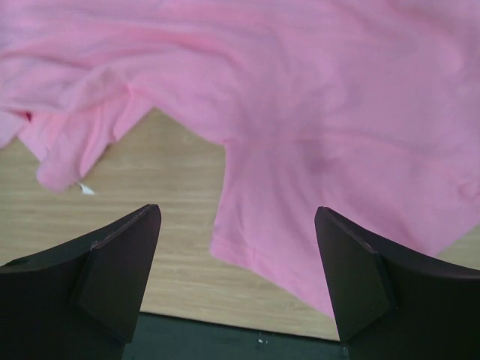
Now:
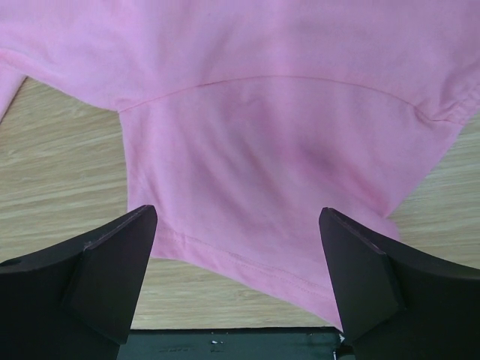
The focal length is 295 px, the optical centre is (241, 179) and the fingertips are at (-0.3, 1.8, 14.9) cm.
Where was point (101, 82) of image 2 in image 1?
[216, 122]
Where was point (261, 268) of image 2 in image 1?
[314, 287]
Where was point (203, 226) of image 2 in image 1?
[273, 245]
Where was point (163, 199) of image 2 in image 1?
[245, 220]
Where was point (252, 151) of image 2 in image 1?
[324, 196]
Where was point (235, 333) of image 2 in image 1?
[279, 336]
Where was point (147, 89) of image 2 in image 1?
[251, 134]
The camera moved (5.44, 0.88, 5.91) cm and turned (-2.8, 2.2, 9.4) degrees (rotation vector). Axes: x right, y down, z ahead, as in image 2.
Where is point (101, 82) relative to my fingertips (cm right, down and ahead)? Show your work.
Match in image 1: (216, 122)
Lens distortion: small
Without the rotation = (216, 122) rotated by (2.8, -2.2, -9.4) degrees = (194, 113)
Shift in x = 194 - 101 = 93 px
Pixels from centre = 194 - 241 = -47 px
Depth = (focal length * move right - pixels from centre * move ahead) / shift = (295 * 5.44 - (-47) * 5.91) / 93 = (1604.8 - (-277.77)) / 93 = 1882.57 / 93 = 20.2 cm
Right of the camera: about -9.7 cm
Down from the camera: about -6.8 cm
Offset = (right, down, depth) - fingertips = (-9.7, -6.8, 20.2) - (-0.3, 1.8, 14.9) = (-9.4, -8.6, 5.3) cm
Is that point where the fingertips would close? no
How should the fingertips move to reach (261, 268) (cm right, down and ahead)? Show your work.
Match in image 1: (314, 287)
Lens distortion: small
Without the rotation = (314, 287) rotated by (2.8, -2.2, -9.4) degrees = (316, 258)
Shift in x = 316 - 261 = 55 px
Pixels from centre = 316 - 241 = 75 px
Depth = (focal length * move right - pixels from centre * move ahead) / shift = (295 * 5.44 - 75 * 5.91) / 55 = (1604.8 - 443.25) / 55 = 1161.55 / 55 = 21.1 cm
Right of the camera = (x - centre x) * depth / focal length = (261 - 241) * 21.1 / 295 = 1.4 cm
Down from the camera = (y - centre y) * depth / focal length = (268 - 179) * 21.1 / 295 = 6.4 cm
Offset = (right, down, depth) - fingertips = (1.4, 6.4, 21.1) - (-0.3, 1.8, 14.9) = (1.7, 4.6, 6.2) cm
Is that point where the fingertips would close? no
